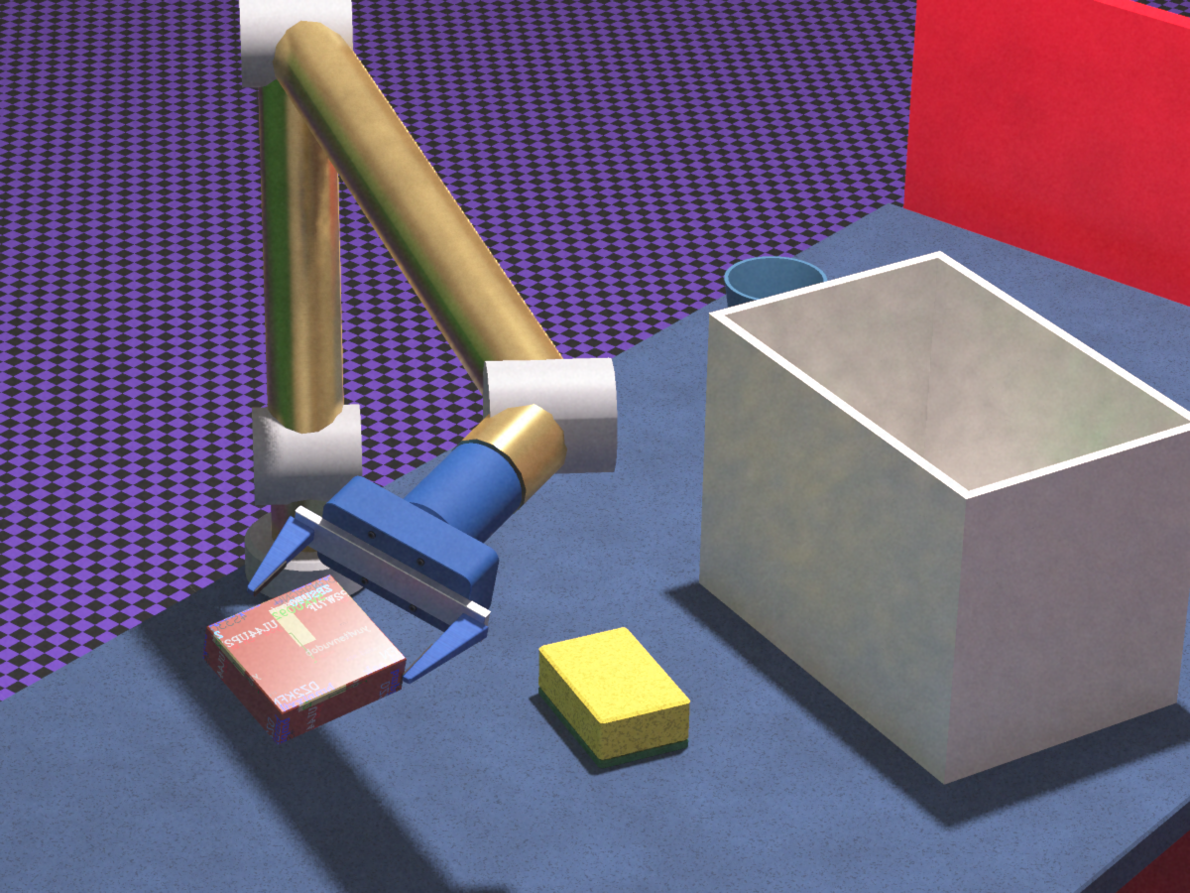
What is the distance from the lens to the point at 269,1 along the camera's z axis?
253.5cm

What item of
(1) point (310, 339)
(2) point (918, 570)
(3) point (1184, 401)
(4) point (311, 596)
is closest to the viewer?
(4) point (311, 596)

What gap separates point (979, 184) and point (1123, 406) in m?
0.754

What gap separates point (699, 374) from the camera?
297.5 centimetres

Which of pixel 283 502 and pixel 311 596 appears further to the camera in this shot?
pixel 283 502

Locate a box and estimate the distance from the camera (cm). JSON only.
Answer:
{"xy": [303, 659], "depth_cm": 205.8}

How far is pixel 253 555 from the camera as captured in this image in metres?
2.653

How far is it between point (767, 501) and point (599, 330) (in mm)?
1945

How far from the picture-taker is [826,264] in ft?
10.350

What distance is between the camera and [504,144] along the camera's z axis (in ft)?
16.362

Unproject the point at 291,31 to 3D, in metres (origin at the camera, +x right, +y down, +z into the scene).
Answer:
(-0.208, -0.284, 2.526)

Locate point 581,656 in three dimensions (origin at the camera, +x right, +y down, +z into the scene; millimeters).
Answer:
(-9, 143, 2529)

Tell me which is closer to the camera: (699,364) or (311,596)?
(311,596)

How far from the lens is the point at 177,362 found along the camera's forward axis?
174.01 inches

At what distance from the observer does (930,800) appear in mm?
2454

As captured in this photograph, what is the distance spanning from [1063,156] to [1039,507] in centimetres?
83.3

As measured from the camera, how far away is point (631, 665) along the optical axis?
252.0 cm

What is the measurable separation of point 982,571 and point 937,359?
0.335 metres
